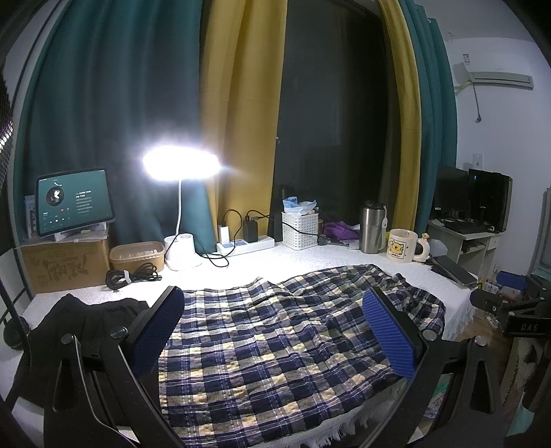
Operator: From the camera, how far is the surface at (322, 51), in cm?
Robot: around 70.9 cm
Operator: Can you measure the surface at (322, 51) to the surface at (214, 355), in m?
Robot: around 1.135 m
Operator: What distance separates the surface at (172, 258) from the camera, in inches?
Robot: around 22.1 in
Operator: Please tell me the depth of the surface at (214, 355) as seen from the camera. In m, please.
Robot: around 0.244 m
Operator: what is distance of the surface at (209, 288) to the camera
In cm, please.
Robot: around 45.9 cm
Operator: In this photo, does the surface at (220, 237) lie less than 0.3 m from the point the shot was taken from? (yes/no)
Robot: no
